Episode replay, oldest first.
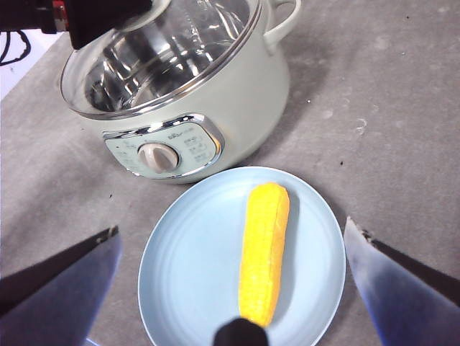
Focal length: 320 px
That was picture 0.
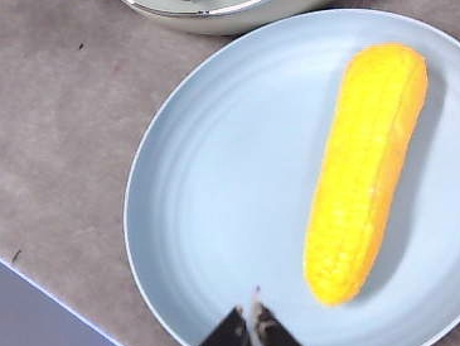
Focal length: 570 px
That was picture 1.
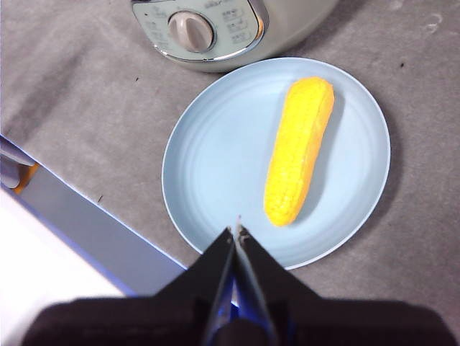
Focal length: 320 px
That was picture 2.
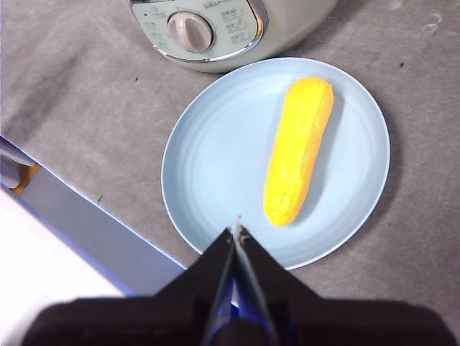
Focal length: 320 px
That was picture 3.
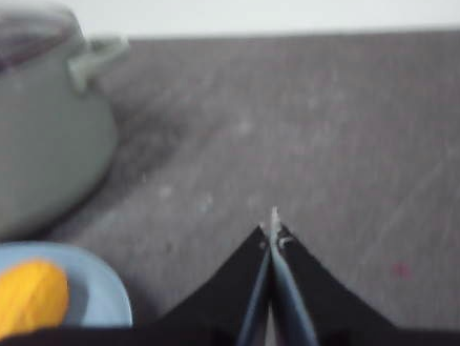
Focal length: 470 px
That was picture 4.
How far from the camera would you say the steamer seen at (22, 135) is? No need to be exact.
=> Around 33cm.
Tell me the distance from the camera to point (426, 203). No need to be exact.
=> Around 34cm.
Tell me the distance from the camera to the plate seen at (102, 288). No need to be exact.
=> Around 30cm.
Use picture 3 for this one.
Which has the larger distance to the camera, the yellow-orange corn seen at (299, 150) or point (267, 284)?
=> The yellow-orange corn seen at (299, 150).
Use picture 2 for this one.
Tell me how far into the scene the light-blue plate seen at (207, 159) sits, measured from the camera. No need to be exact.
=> Around 32cm.
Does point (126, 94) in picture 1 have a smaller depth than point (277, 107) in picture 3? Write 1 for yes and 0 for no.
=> 0
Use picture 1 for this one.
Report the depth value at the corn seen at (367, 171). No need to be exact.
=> Around 25cm.
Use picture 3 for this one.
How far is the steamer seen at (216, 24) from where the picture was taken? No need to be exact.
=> Around 27cm.
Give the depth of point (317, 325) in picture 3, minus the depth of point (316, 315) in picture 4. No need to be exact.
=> -3cm.
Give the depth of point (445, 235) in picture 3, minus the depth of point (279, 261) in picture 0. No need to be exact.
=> -5cm.
